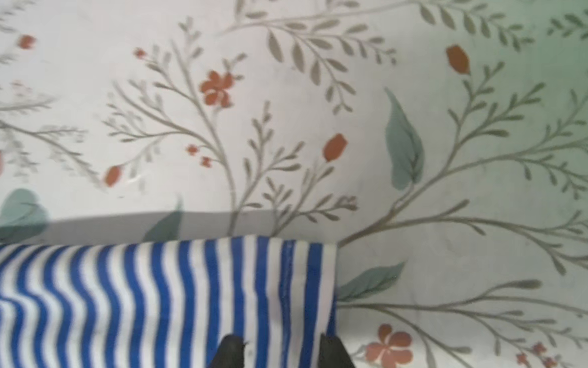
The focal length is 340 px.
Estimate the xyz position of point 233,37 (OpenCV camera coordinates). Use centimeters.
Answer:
(-2.3, -5.1, 12.2)

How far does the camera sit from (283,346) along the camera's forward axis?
4.78 inches

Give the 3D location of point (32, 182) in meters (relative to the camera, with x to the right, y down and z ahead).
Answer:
(-0.105, -0.001, 0.130)

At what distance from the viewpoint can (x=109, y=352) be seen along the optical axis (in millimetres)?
125

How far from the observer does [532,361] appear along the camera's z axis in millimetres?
120

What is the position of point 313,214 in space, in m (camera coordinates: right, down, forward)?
(0.007, 0.010, 0.123)

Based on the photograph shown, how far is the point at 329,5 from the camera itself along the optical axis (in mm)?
119

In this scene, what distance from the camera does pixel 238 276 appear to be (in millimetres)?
120

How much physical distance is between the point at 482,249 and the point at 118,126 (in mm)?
139

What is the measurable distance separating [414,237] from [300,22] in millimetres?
83

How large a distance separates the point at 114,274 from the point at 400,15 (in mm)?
134

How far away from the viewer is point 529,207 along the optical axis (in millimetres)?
118

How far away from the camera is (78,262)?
0.12m

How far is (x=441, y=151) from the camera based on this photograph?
0.12m

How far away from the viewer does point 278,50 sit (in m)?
0.12

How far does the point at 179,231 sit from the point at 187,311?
0.03 m

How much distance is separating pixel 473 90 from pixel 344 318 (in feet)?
0.28

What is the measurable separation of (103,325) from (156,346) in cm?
2.1
